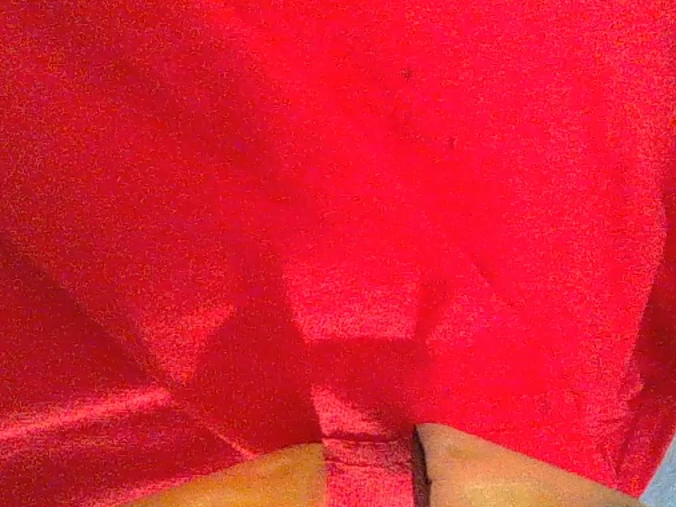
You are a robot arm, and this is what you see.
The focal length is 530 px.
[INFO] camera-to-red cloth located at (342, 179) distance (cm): 8.4
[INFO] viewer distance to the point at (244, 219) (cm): 8.0
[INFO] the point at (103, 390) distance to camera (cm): 7.9
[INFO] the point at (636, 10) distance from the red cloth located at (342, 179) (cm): 7.1
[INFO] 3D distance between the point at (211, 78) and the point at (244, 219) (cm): 2.1
